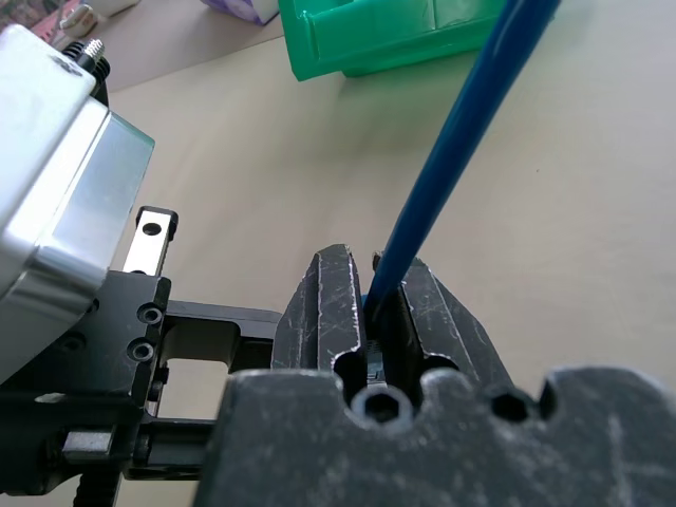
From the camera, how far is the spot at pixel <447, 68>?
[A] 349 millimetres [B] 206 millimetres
[B]
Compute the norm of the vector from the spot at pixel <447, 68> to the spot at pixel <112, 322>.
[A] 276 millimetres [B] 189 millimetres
[B]
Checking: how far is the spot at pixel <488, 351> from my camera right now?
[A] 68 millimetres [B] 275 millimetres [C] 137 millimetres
[A]
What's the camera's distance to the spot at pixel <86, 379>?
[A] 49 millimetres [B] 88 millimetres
[B]
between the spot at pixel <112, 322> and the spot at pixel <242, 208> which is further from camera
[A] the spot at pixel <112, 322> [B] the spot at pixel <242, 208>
[B]
